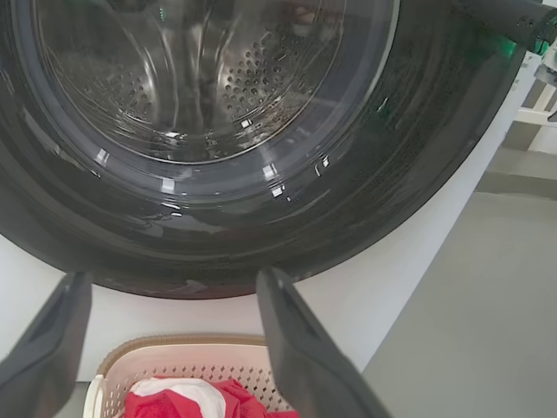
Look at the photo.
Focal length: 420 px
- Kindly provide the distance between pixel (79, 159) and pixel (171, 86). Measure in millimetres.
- ~113 millimetres
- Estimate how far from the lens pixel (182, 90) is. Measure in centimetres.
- It's 40.5 centimetres away.
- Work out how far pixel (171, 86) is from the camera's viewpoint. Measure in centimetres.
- Estimated at 40.0 centimetres.
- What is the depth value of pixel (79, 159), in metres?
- It's 0.372 metres away.
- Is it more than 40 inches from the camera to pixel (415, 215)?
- no
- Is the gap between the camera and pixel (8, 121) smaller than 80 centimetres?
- yes
